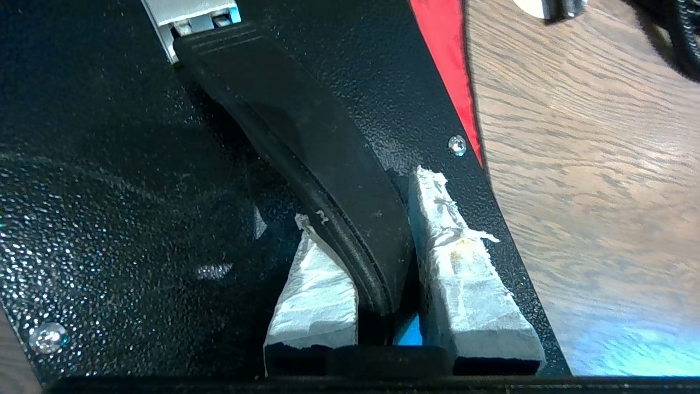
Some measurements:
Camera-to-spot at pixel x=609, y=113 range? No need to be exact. 18 inches
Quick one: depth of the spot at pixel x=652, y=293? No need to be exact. 19 inches
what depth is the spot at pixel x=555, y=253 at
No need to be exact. 17 inches
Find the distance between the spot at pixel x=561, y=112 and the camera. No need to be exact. 17 inches
